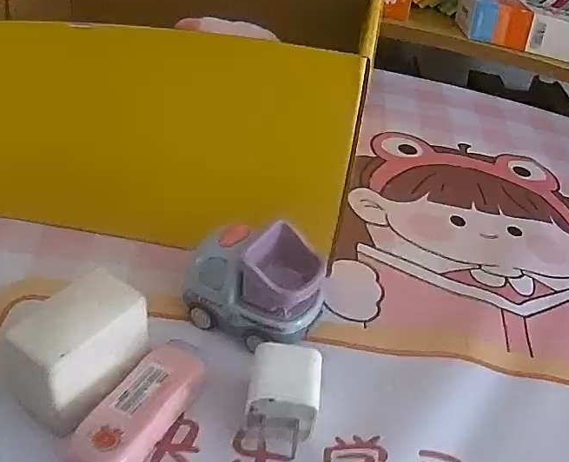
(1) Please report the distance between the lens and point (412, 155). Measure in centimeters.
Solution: 44.2 centimeters, roughly.
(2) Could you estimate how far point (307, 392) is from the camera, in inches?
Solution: 9.2 inches or so.
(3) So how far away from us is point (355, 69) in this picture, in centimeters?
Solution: Estimated at 25.8 centimeters.
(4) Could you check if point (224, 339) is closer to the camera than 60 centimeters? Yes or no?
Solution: Yes.
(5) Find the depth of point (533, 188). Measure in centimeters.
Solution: Roughly 43.4 centimeters.
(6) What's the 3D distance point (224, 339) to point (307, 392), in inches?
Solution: I get 2.4 inches.
